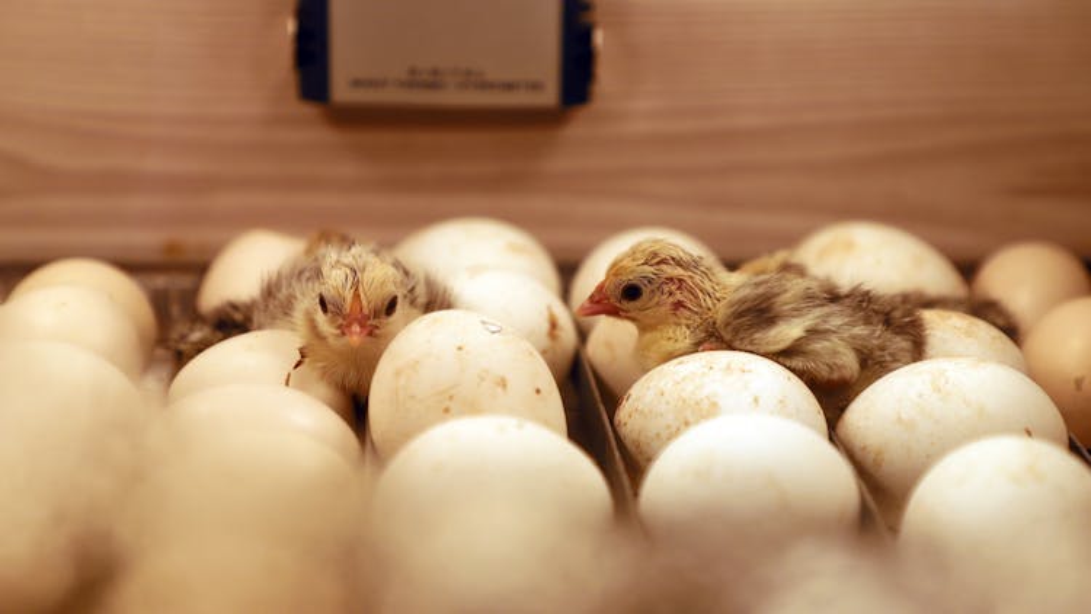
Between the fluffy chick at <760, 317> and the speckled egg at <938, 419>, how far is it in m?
0.074 m
